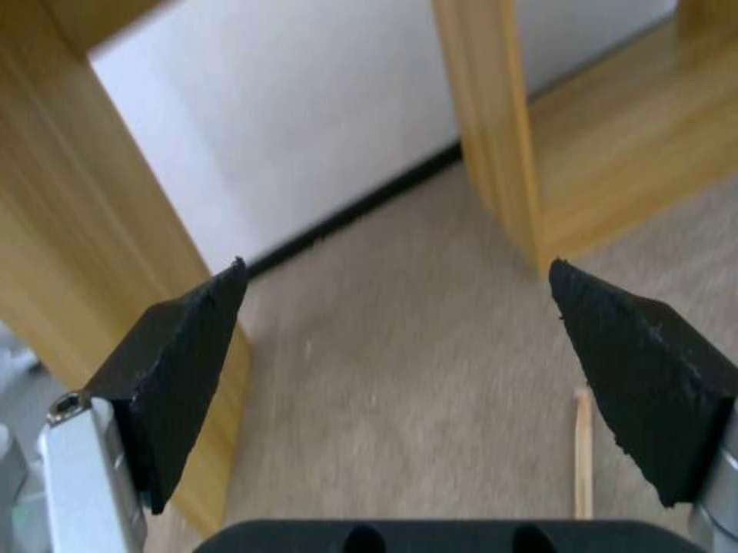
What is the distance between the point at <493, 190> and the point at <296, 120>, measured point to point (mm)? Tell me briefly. ~562 mm
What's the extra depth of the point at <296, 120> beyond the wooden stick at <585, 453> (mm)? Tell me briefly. It's 570 mm deeper.
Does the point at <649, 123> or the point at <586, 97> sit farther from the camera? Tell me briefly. That's the point at <586, 97>.
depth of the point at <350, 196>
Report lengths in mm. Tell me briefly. It's roughly 1143 mm from the lens.
